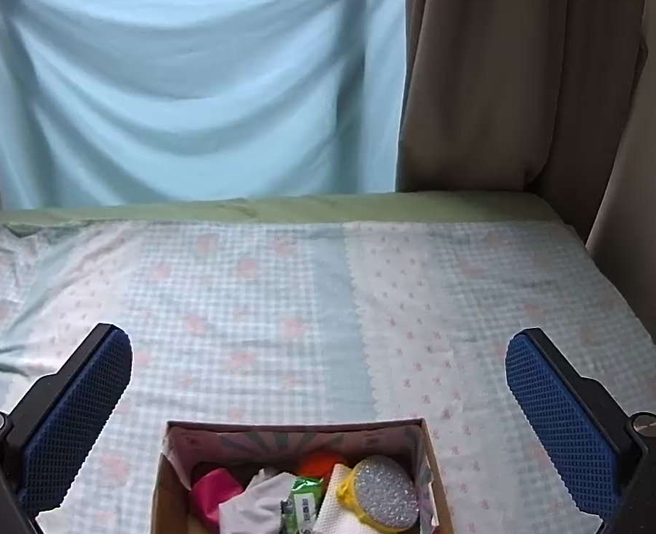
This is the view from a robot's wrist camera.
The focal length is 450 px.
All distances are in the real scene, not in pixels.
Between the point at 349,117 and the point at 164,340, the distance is 771 mm.
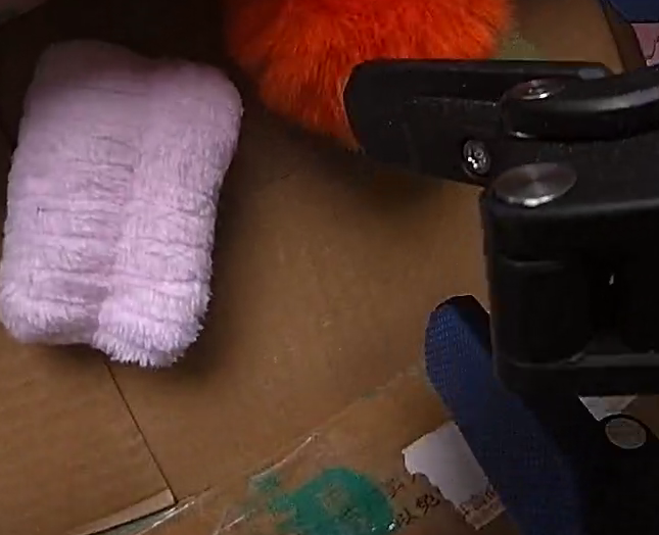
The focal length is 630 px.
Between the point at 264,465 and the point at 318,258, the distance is 69 mm.
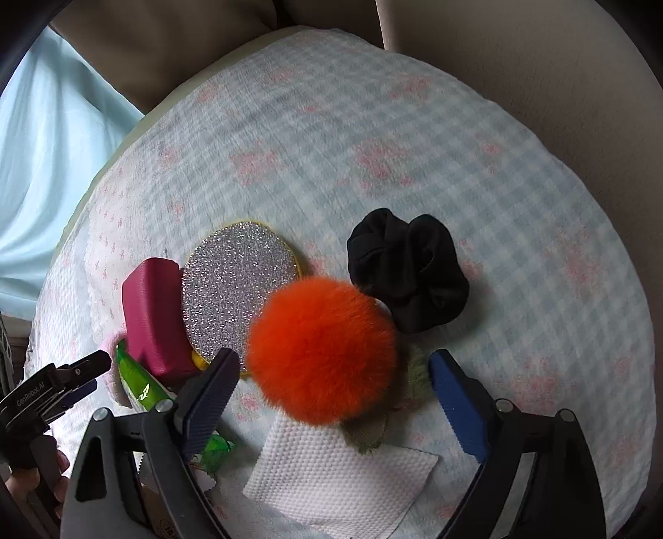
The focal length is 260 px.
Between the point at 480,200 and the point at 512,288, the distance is 64 mm.
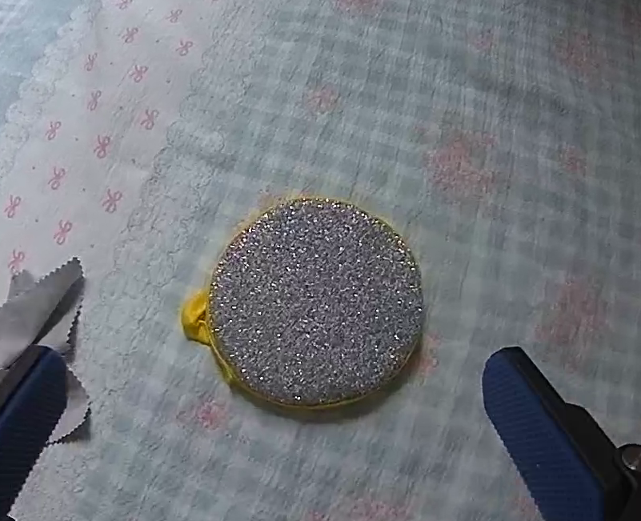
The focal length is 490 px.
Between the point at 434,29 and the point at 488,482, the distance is 294 mm.
